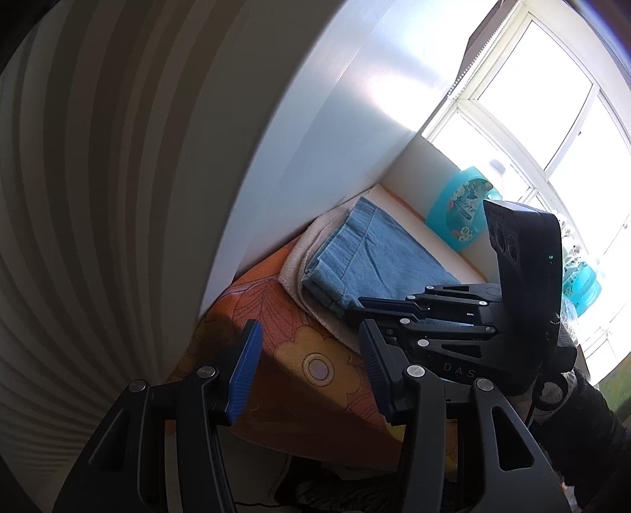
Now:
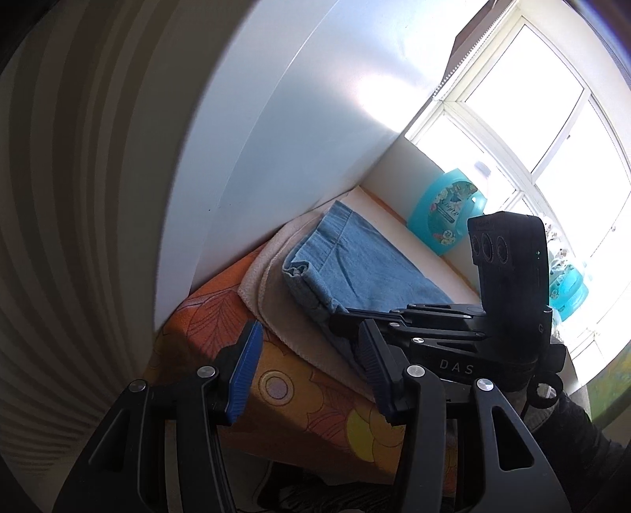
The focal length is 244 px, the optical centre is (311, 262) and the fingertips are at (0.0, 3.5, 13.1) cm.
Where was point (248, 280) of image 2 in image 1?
[288, 269]
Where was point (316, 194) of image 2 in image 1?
[341, 192]
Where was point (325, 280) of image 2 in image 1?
[354, 271]
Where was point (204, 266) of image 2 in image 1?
[247, 255]
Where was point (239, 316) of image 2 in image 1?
[281, 302]
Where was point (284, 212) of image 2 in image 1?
[313, 209]
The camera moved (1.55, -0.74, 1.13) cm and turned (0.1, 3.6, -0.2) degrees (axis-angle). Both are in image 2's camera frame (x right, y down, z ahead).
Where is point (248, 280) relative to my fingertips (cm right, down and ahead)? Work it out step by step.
Same point in image 1: (288, 269)
Lens distortion: small
Corrected for the turn = (288, 269) rotated by (-0.1, -3.6, 0.2) degrees = (272, 269)
Disparity in x = 272 - 248 = 24 px
Pixels from centre = 272 - 311 = -39 px
Depth = (focal length × move right - pixels from centre × move ahead) / disparity = (244 × 1.55 - (-39) × 1.13) / 24 = (378.2 - (-44.07)) / 24 = 422.27 / 24 = 17.6 cm
Right of the camera ≈ -4.7 cm
Down from the camera ≈ 1.4 cm
Offset = (right, down, depth) - fingertips = (-4.7, 1.4, 17.6) - (0.0, 3.5, 13.1) = (-4.7, -2.1, 4.5) cm
Between the fingers? no
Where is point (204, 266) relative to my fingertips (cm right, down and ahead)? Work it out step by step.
Same point in image 1: (247, 255)
Lens distortion: too large to triangulate
Estimated depth ≈ 14.2 cm
Right of the camera ≈ -6.7 cm
Down from the camera ≈ 0.3 cm
Offset = (right, down, depth) - fingertips = (-6.7, 0.3, 14.2) - (0.0, 3.5, 13.1) = (-6.7, -3.2, 1.1) cm
Between the fingers? no
